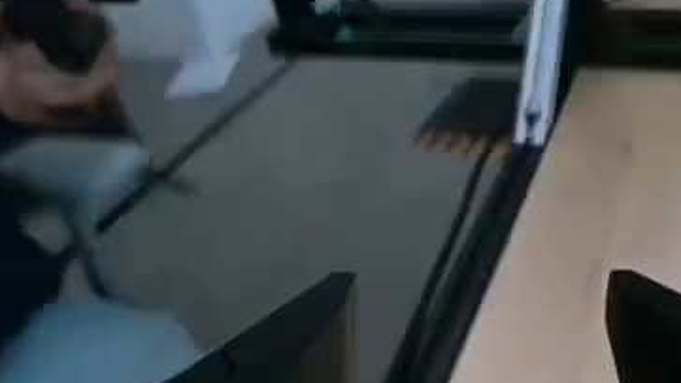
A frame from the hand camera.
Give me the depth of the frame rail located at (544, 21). 0.364 metres
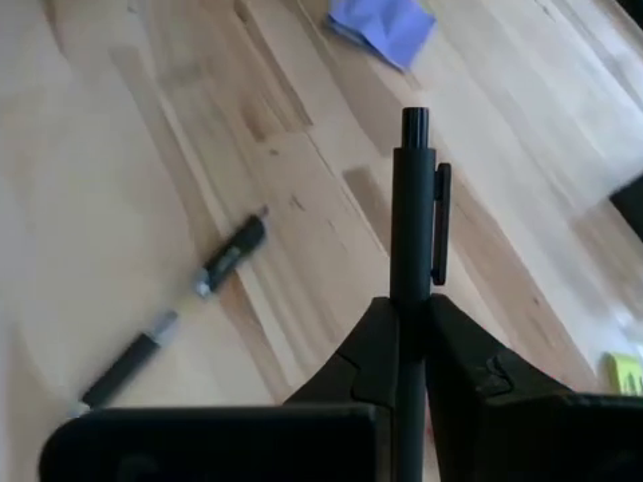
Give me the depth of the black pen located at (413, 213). 0.099 metres
